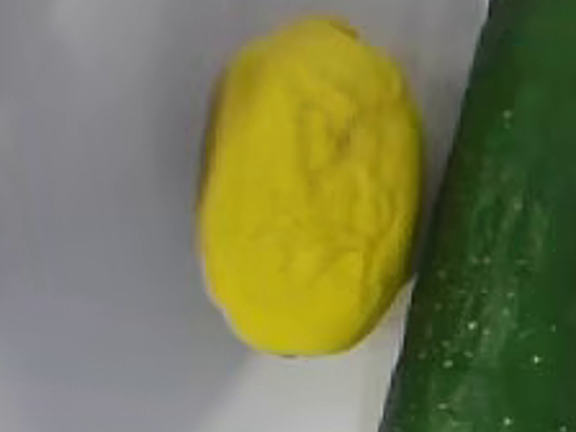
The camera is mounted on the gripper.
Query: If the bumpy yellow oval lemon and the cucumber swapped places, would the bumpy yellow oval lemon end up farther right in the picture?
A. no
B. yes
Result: B
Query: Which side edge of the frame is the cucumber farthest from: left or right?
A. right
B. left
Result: B
